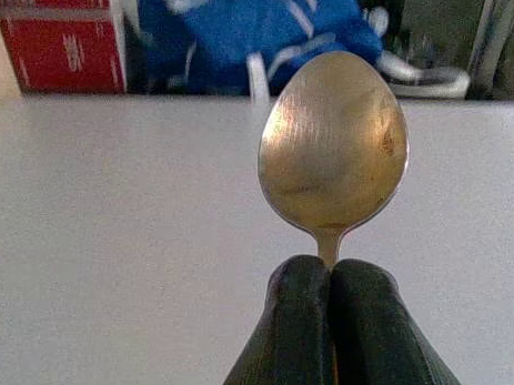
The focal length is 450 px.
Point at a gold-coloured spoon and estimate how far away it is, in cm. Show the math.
Pixel: (333, 159)
Edge pixels: (276, 211), (387, 86)
Apparent span = √((387 − 276)² + (211 − 86)²) = 167 px
Physical span ≈ 5.0 cm
Depth = focal length × physical span / apparent span = 450 × 5.0 / 167 = 13.5 cm
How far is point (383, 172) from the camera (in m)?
0.129
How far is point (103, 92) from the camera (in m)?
0.662
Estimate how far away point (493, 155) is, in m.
0.528
